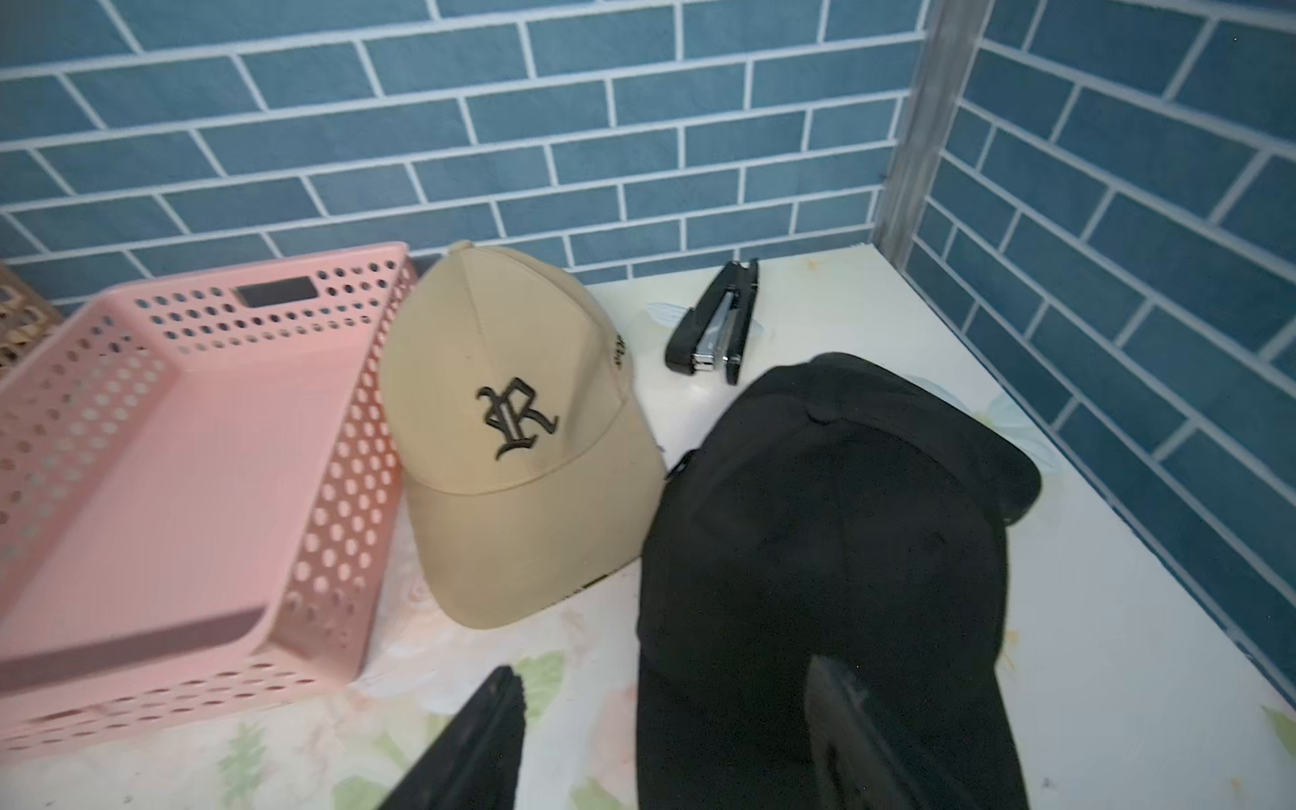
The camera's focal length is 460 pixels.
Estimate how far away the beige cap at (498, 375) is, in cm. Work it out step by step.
Physical span ≈ 22.4 cm
Opposite edges: (458, 244), (567, 595)
Apparent span = sqrt((567 - 458)^2 + (595 - 244)^2) = 368 px
Depth = focal length * physical span / apparent span = 460 * 22.4 / 368 = 28.0 cm
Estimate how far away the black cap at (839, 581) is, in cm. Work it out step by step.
Physical span ≈ 15.9 cm
Opposite edges: (641, 580), (1007, 583)
Apparent span = sqrt((1007 - 641)^2 + (583 - 580)^2) = 366 px
Depth = focal length * physical span / apparent span = 460 * 15.9 / 366 = 20.0 cm
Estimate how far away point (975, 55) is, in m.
0.395
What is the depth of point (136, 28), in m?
0.346
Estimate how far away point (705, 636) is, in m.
0.202
